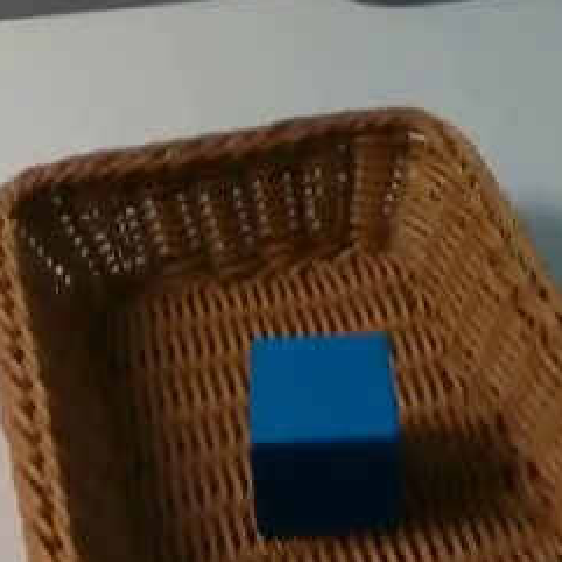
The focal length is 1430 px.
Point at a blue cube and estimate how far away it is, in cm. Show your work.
Location: (322, 432)
Opposite edges: (320, 336), (330, 534)
Apparent size = √((330 - 320)² + (534 - 336)²) = 198 px
Physical size ≈ 6.9 cm
Depth = focal length × physical size / apparent size = 1430 × 6.9 / 198 = 49.8 cm
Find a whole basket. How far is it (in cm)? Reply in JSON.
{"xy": [502, 292], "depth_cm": 54.1}
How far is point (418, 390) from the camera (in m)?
0.562
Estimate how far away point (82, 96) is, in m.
0.733
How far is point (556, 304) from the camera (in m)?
0.519
